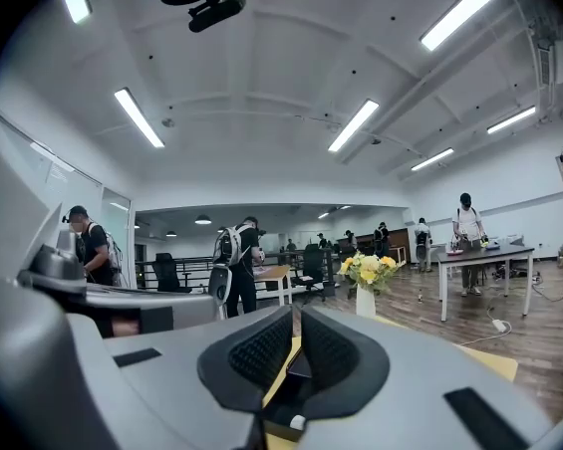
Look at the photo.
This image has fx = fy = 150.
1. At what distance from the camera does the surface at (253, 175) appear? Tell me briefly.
3.42 metres.
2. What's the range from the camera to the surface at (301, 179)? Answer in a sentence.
It's 3.67 metres away.
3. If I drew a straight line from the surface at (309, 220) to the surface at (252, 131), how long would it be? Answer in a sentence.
I get 3.52 metres.
